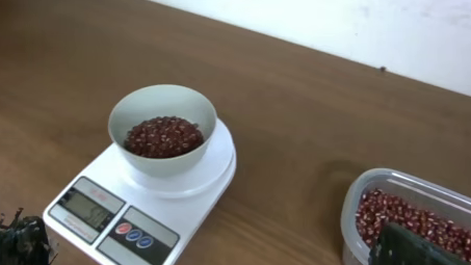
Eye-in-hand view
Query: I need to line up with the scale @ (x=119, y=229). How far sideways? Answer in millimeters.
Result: Close to 102 mm to the left.
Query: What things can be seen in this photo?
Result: There is a white digital scale, a pale bowl with dark red beans in it, a clear container of more beans, and parts of a dark gripper at the edge.
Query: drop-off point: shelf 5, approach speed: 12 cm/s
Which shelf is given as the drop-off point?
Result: The drop-off point is shelf 5.
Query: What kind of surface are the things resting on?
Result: A brown wooden surface
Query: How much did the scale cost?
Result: I can't tell the scale's price from the photo.
